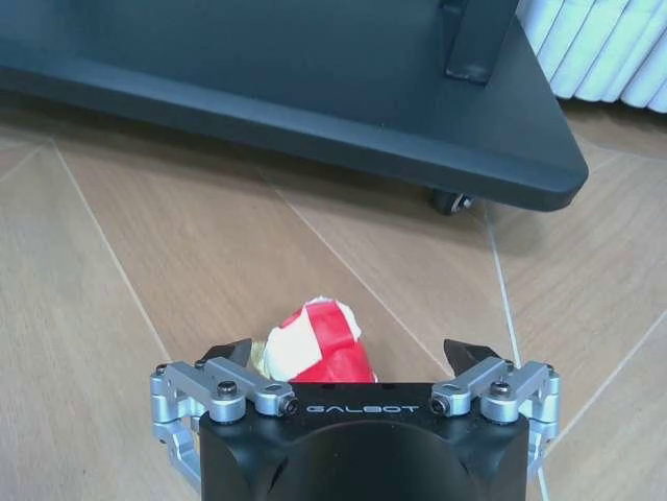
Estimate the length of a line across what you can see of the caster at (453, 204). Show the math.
Actual span ~ 3.3 cm
Edge pixels: (431, 200), (468, 207)
Span in pixels = sqrt((468 - 431)**2 + (207 - 200)**2) = 38 px
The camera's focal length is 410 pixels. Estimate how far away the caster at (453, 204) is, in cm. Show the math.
Distance from the camera = focal length * actual span / span in pixels = 410 * 3.3 / 38 = 35.6 cm
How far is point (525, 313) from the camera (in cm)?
30.9
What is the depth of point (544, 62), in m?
0.514
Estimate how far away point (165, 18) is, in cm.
36.0
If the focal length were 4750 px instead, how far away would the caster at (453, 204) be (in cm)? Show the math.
Distance from the camera = focal length * actual span / span in pixels = 4750 * 3.3 / 38 = 412.5 cm
